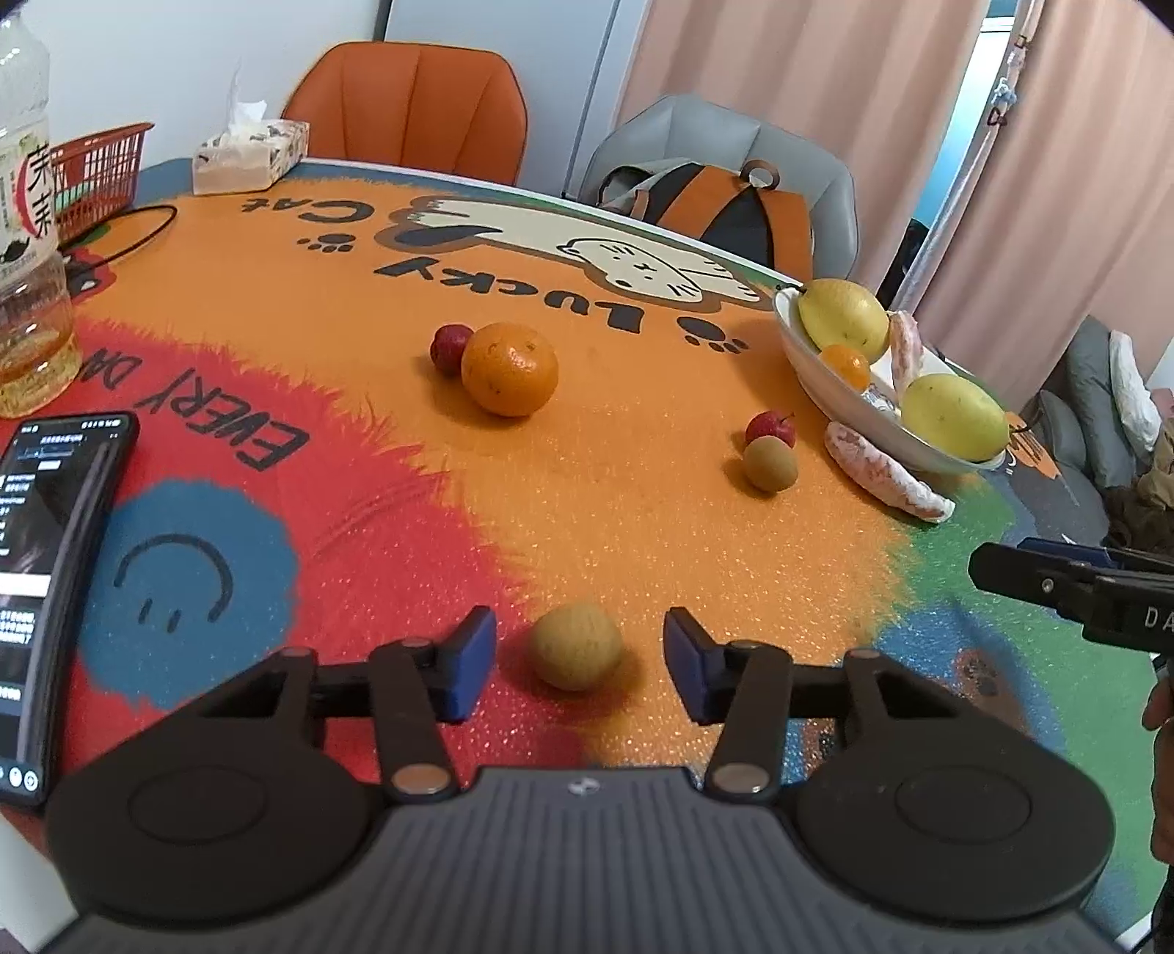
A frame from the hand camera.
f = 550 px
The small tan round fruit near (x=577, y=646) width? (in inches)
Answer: About 1.1 in across.
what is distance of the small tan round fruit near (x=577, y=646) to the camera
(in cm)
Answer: Estimated at 15.2 cm.
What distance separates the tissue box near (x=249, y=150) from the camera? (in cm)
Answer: Close to 36.8 cm.
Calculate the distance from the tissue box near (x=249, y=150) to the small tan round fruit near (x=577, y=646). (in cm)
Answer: Estimated: 52.4 cm.
